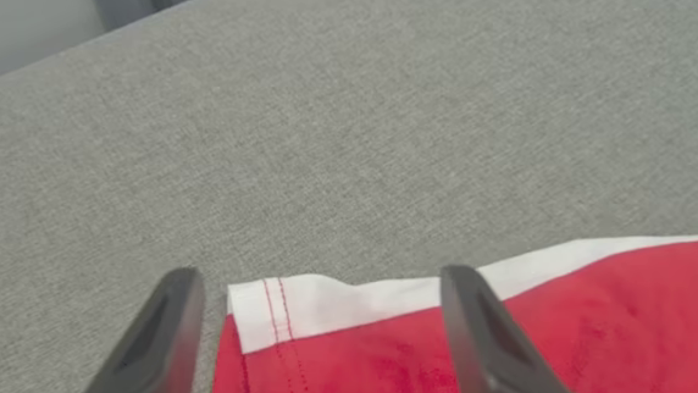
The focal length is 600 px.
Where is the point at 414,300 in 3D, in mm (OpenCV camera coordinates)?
(21, 35, 198)

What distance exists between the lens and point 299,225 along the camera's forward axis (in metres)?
0.221

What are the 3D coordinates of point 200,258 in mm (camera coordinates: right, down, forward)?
(-52, 22, 212)

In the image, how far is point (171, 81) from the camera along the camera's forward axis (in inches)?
10.33

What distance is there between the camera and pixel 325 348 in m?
0.187

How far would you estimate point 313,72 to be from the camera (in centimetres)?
26.5

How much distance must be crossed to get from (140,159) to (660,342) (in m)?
0.190

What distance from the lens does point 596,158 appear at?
24.7cm

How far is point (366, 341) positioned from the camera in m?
0.188

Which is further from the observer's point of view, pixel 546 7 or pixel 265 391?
pixel 546 7

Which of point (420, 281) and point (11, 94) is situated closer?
point (420, 281)

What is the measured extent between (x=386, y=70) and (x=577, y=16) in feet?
0.338

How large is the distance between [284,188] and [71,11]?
0.414 metres

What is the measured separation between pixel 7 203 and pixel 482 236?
17.7 cm

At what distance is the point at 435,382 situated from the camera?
0.181 meters

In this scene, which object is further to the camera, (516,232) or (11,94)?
(11,94)

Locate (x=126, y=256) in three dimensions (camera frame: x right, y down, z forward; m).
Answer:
(-0.079, 0.022, 0.211)

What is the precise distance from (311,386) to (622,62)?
20.6 centimetres

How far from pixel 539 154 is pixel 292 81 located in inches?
4.25

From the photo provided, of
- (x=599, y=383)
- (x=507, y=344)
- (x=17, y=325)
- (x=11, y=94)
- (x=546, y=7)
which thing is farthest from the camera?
(x=546, y=7)

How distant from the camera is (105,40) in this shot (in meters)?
0.279

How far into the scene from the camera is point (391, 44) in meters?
0.277

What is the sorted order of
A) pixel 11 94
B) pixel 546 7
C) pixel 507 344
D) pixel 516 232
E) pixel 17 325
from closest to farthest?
pixel 507 344, pixel 17 325, pixel 516 232, pixel 11 94, pixel 546 7
